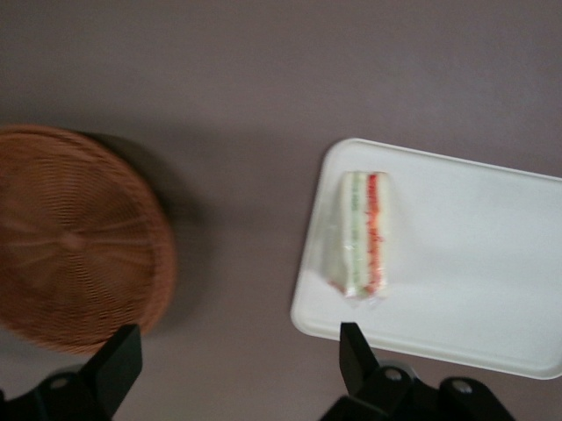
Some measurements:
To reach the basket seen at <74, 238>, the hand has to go left.
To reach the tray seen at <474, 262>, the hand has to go right.
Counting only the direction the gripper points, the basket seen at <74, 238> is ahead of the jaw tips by 10.8 in.
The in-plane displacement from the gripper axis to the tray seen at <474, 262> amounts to 9.9 in right and 1.9 in down.
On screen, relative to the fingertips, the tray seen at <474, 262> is higher.
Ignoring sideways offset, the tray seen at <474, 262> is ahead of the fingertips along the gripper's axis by 9.9 in.
